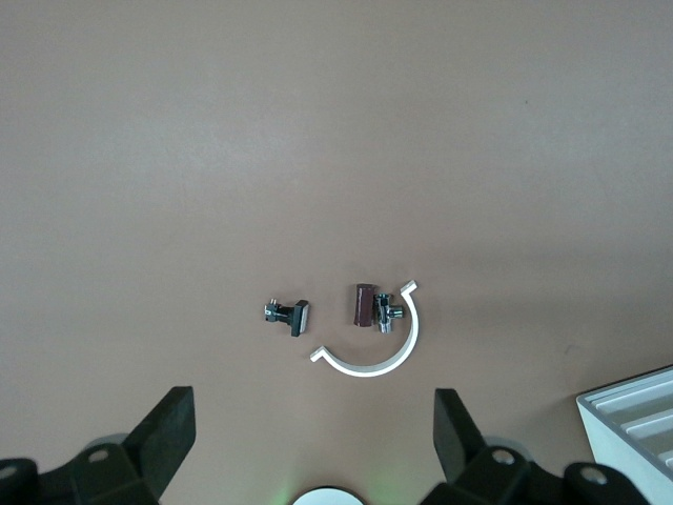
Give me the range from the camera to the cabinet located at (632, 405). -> 62.4cm
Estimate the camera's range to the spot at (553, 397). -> 65.3cm
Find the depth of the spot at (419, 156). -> 59.7cm
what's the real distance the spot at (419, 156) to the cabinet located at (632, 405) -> 50.6cm
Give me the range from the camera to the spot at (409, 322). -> 63.7cm
